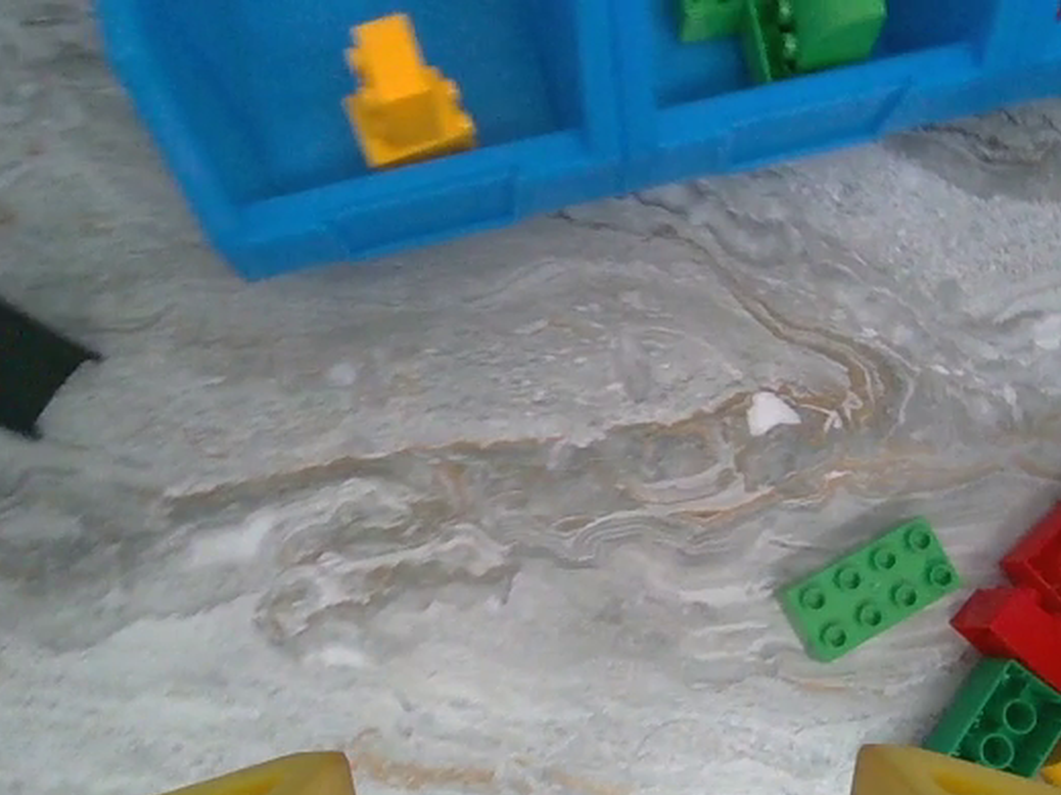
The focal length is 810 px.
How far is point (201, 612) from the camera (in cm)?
32.1
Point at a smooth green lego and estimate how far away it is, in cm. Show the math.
Pixel: (875, 587)
Edges: (796, 630), (942, 552)
Size in the image = sqrt((942 - 796)**2 + (630 - 552)**2) = 166 px
True size ~ 6.5 cm
Distance = focal length * true size / size in the image = 810 * 6.5 / 166 = 31.7 cm
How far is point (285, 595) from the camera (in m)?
0.322
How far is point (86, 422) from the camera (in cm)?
33.0
